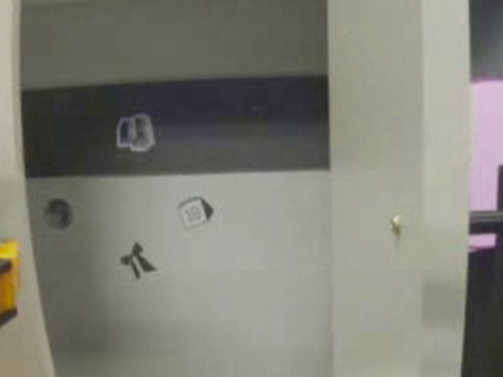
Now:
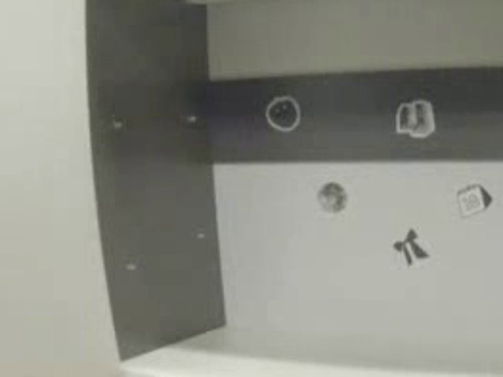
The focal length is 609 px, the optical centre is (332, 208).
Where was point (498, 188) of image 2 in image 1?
[219, 200]
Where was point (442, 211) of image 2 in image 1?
[165, 224]
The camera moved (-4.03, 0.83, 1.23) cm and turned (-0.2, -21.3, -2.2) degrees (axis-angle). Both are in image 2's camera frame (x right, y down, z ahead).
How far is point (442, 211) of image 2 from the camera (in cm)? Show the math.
Match in image 1: (165, 224)
Lens distortion: too large to triangulate
Depth by eye ≈ 47.2 cm
